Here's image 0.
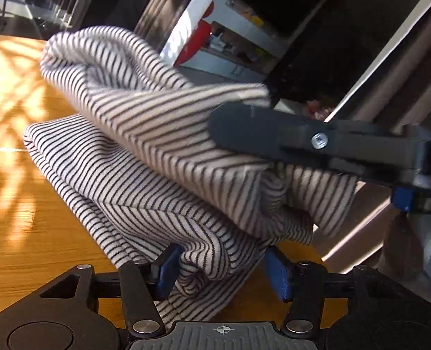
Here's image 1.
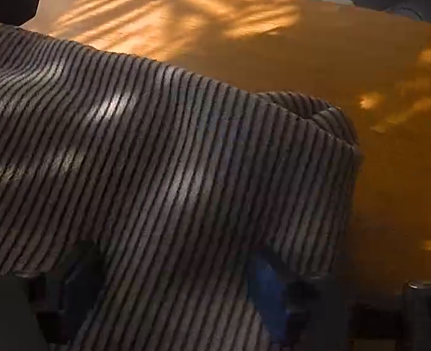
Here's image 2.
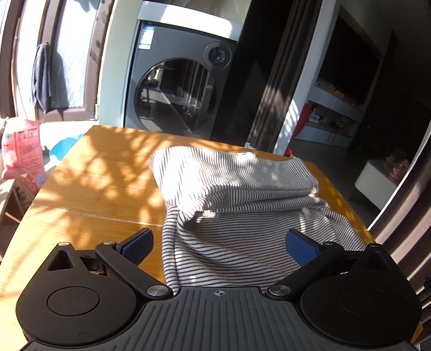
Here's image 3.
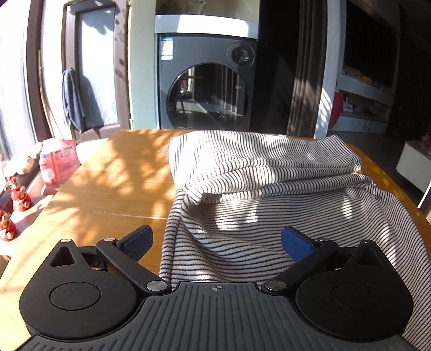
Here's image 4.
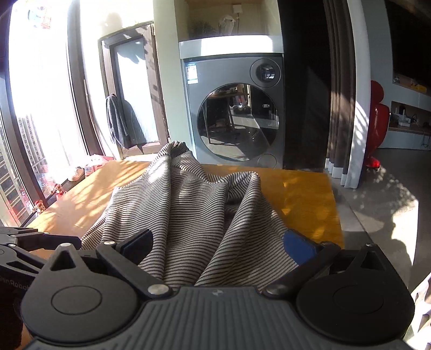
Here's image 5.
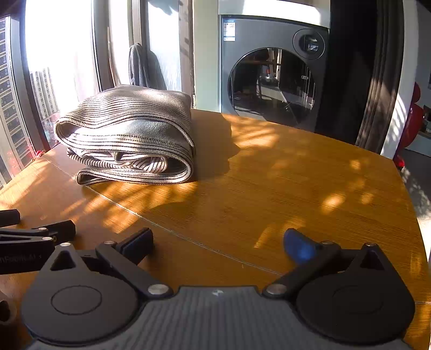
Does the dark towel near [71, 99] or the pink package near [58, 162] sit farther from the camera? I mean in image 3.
That's the dark towel.
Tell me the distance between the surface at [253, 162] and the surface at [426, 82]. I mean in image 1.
They're about 9.2 inches apart.
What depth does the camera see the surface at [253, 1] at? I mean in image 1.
Its depth is about 18.1 inches.
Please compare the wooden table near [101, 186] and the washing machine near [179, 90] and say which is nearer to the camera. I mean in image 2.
It's the wooden table.
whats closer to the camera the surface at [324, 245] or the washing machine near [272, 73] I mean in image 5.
The surface at [324, 245] is nearer.
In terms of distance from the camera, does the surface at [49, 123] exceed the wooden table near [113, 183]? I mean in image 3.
yes
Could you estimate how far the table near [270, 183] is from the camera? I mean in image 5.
Roughly 8.0 inches from the viewpoint.
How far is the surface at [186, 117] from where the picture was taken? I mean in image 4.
The depth is 47.5 inches.
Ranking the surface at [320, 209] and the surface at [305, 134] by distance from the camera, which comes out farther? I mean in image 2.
Looks like the surface at [305, 134].
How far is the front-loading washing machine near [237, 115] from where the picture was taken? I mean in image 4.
Maybe 45.8 inches.
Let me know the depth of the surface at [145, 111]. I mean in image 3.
43.4 inches, roughly.
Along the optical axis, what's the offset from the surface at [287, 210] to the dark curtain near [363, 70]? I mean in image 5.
The dark curtain near [363, 70] is 24.7 inches farther back.
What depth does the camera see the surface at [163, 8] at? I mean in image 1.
Depth: 18.6 inches.
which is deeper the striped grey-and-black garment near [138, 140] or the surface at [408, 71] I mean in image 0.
The surface at [408, 71] is deeper.
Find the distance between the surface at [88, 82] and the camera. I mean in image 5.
It's roughly 42.8 inches from the lens.
